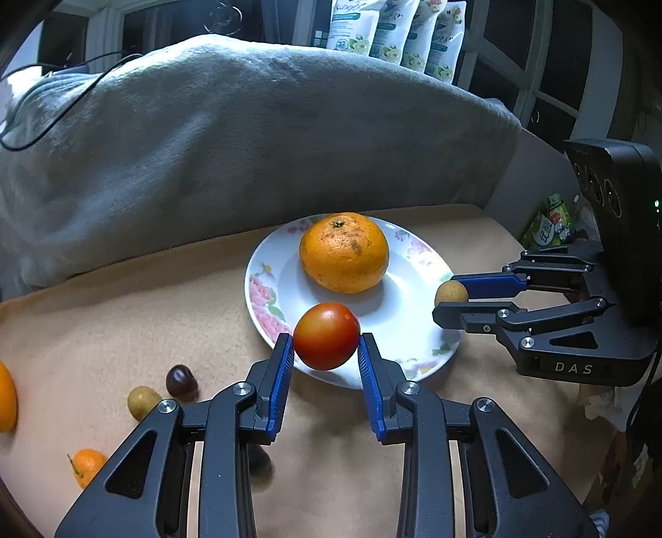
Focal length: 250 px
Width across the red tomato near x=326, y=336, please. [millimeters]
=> 33
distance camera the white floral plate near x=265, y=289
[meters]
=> 0.185
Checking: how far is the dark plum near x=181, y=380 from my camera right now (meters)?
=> 0.133
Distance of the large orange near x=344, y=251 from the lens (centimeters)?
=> 18.0
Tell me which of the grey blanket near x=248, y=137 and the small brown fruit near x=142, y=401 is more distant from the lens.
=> grey blanket
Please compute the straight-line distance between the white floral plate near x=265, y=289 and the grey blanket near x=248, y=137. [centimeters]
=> 11.7
